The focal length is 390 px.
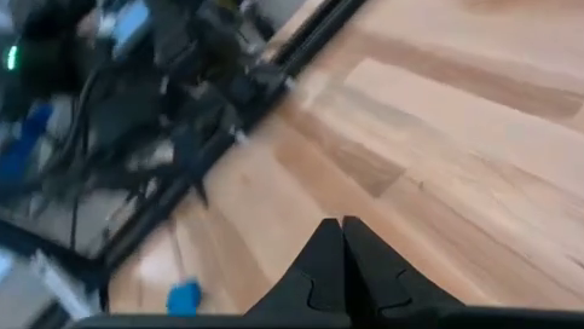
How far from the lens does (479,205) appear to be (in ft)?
0.963

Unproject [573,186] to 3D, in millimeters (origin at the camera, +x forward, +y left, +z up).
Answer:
(257, -189, -15)

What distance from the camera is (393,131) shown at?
1.310ft

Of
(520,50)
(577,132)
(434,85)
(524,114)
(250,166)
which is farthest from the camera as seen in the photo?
(250,166)

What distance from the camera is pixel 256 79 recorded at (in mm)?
590

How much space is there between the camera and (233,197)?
521 millimetres

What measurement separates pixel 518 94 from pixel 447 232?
0.136 meters

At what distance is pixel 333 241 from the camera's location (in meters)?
0.088

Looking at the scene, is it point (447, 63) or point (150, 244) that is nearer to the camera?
point (447, 63)

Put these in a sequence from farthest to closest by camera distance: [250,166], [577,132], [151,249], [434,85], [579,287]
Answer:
1. [151,249]
2. [250,166]
3. [434,85]
4. [577,132]
5. [579,287]

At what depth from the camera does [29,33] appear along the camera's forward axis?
349 mm

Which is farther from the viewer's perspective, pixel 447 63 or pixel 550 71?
pixel 447 63

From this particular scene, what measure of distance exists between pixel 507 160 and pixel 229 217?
325 mm

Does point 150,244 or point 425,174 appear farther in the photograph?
point 150,244

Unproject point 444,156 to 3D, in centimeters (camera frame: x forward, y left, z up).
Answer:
(34.0, -13.3, 0.7)

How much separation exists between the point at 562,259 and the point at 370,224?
149mm

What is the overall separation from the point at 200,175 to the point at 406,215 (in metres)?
0.365

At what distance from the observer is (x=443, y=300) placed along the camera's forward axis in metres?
0.063

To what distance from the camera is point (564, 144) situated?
0.912 ft

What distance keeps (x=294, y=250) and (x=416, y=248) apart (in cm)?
13.0

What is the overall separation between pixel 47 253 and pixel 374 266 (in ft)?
1.994

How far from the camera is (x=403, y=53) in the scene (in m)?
0.465

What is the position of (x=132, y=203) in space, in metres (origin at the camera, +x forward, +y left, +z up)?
(0.641, 0.259, -0.064)
